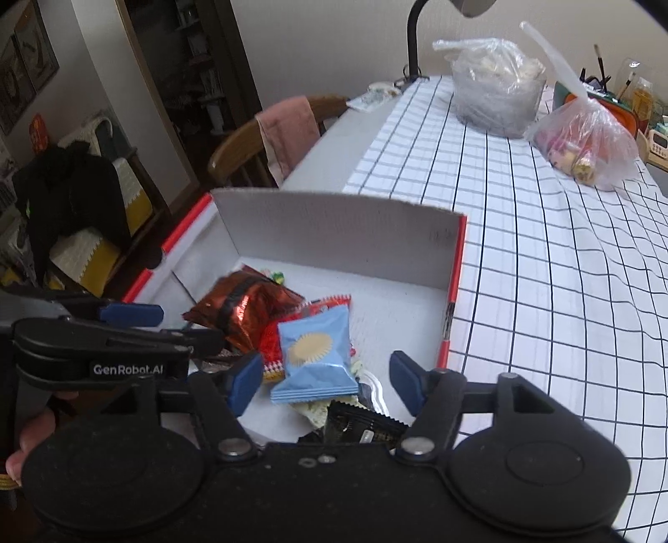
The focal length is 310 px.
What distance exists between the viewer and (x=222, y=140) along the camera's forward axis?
2709mm

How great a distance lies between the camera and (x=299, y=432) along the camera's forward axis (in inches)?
10.24

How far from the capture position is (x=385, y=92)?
2.382ft

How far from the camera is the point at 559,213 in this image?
0.366 meters

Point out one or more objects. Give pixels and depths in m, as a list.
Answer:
- copper Oreo packet (246, 309): 0.276 m
- black packet (360, 425): 0.164 m
- checked cloth (542, 250): 0.335 m
- light blue biscuit packet (315, 351): 0.217 m

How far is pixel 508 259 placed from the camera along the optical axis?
337 mm

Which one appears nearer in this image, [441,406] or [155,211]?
[441,406]

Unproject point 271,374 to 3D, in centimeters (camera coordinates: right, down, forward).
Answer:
(-4.8, 7.5, 24.9)

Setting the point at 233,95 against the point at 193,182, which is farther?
the point at 233,95

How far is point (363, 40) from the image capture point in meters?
0.764

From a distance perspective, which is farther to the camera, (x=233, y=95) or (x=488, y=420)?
(x=233, y=95)

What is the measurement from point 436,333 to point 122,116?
6.525 ft

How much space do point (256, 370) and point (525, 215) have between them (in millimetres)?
431

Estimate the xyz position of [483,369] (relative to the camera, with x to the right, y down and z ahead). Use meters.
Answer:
(0.148, 0.081, 0.264)

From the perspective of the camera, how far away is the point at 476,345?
0.281 metres

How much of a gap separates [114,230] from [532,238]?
1.750 metres

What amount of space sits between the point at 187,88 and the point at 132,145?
183.8 centimetres

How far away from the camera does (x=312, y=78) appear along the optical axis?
93.6 cm
